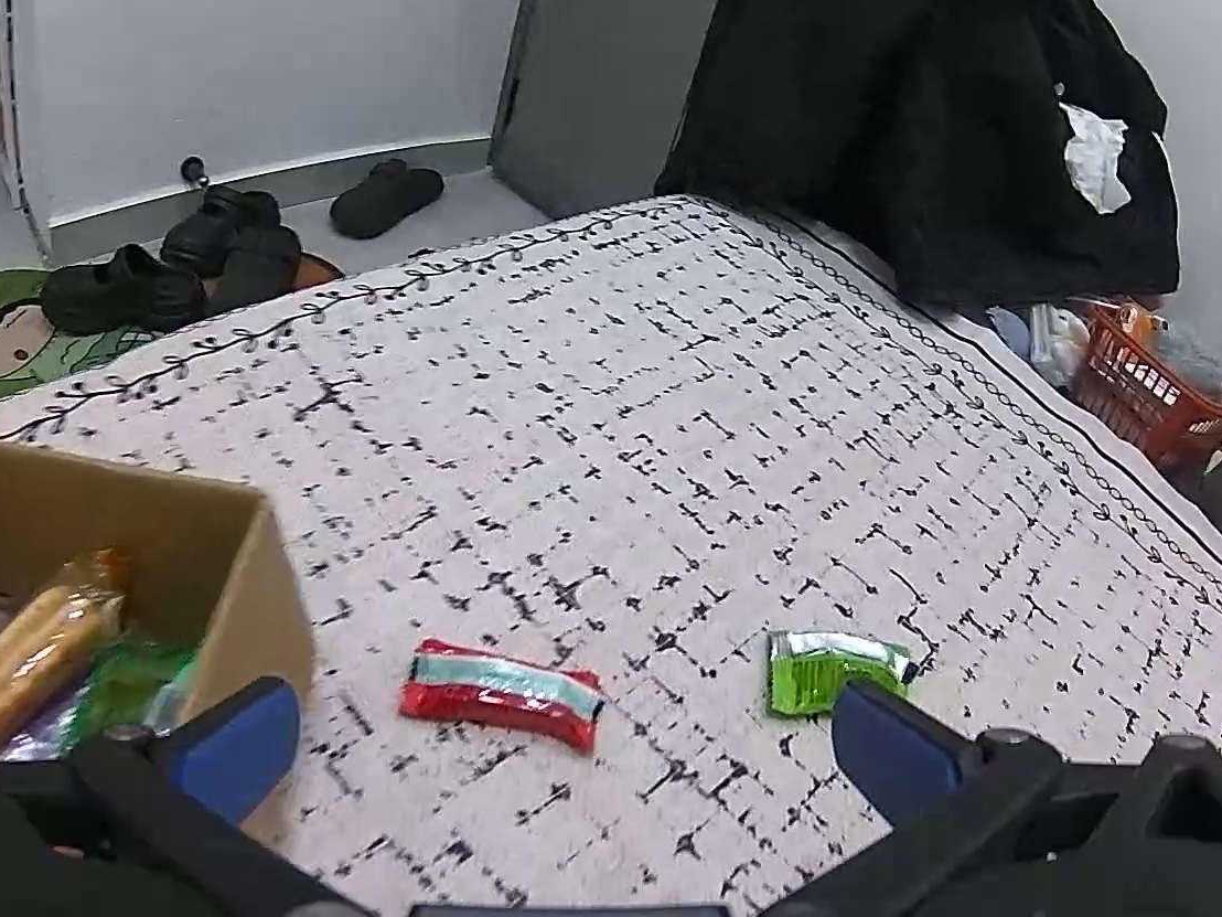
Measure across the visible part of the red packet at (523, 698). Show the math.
Physical size ≈ 7.3 cm
Opposite edges: (408, 675), (601, 715)
Size in pixels = √((601 - 408)² + (715 - 675)²) = 197 px
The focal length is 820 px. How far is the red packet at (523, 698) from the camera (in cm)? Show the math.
Distance from the camera = focal length × physical size / size in pixels = 820 × 7.3 / 197 = 30.4 cm
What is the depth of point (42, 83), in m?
0.958
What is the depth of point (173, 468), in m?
0.350
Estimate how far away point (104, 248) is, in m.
1.197
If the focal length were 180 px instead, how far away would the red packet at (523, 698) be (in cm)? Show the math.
Distance from the camera = focal length × physical size / size in pixels = 180 × 7.3 / 197 = 6.7 cm
